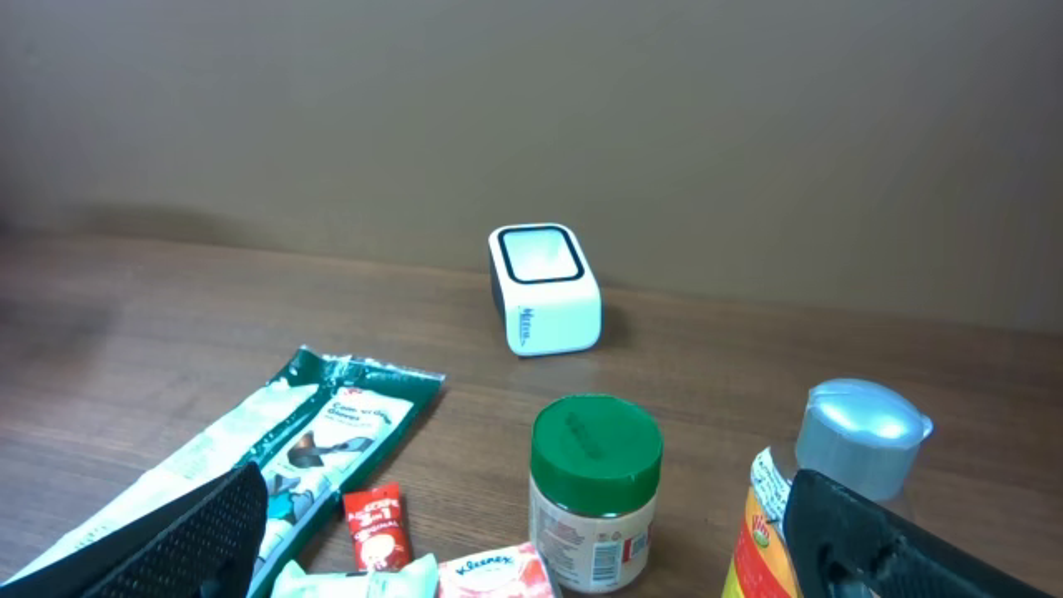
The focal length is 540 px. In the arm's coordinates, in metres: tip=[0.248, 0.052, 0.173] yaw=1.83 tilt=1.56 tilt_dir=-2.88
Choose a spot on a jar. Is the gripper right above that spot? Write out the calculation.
Jar: pixel (593, 489)
Where the gripper would land: below the picture
Offset right in the picture ≈ 0.031 m
Offset up in the picture ≈ 0.114 m
Picture right, in the arm's axes = (cos(yaw), sin(yaw)) = (cos(1.83), sin(1.83)) = (-0.256, 0.967)
Picture up, in the arm's axes = (-sin(yaw), cos(yaw)) = (-0.967, -0.256)
Move = offset right × picture right + offset up × picture up = 0.031 × (-0.256, 0.967) + 0.114 × (-0.967, -0.256) = (-0.118, 0.001) m
New position = tip + move = (0.248, 0.052) + (-0.118, 0.001) = (0.130, 0.053) m
Distance to move = √((-0.118)² + 0.001²) = 0.118 m
Lined up (within 0.02 m)? 0.118 ≥ 0.02, so no
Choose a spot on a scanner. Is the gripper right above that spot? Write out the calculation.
Scanner: pixel (543, 291)
Where the gripper would land: below the picture
Offset right in the picture ≈ 0.014 m
Offset up in the picture ≈ 0.373 m
Picture right, in the arm's axes = (cos(yaw), sin(yaw)) = (cos(1.83), sin(1.83)) = (-0.256, 0.967)
Picture up, in the arm's axes = (-sin(yaw), cos(yaw)) = (-0.967, -0.256)
Move = offset right × picture right + offset up × picture up = 0.014 × (-0.256, 0.967) + 0.373 × (-0.967, -0.256) = (-0.364, -0.082) m
New position = tip + move = (0.248, 0.052) + (-0.364, -0.082) = (-0.116, -0.030) m
Distance to move = √((-0.364)² + (-0.082)²) = 0.373 m
Lined up (within 0.02 m)? 0.373 ≥ 0.02, so no
